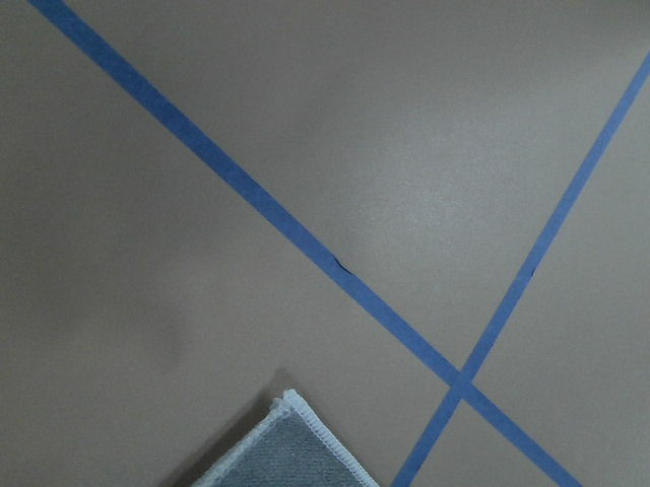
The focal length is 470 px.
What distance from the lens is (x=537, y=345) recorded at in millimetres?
284

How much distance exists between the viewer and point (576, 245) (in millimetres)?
302

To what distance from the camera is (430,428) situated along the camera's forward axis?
0.25 metres

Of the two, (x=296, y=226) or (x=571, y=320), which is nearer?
(x=296, y=226)

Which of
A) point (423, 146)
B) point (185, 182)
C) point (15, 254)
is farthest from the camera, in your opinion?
point (423, 146)

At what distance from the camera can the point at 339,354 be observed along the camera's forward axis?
0.772 feet

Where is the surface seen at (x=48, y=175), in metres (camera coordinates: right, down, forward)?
(-0.113, -0.029, 0.192)

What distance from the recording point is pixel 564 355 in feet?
0.96

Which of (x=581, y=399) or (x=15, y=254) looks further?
(x=581, y=399)

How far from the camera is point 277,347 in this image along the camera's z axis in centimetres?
22.4

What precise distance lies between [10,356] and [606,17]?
0.40 m

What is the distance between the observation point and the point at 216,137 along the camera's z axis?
21.9cm

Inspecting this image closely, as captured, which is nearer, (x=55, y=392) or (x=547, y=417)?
(x=55, y=392)

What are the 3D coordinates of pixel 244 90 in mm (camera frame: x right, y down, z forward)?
(-39, -74, 225)

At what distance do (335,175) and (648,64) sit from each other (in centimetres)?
26.7

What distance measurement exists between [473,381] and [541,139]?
156 millimetres

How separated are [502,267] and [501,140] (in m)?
0.08

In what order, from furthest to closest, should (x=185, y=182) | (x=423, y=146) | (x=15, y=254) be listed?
(x=423, y=146) → (x=185, y=182) → (x=15, y=254)

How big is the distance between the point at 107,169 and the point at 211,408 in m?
0.11

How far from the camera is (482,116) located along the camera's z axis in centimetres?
27.9

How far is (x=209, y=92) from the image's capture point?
0.717ft

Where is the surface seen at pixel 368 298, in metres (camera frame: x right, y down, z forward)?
(0.022, 0.028, 0.243)
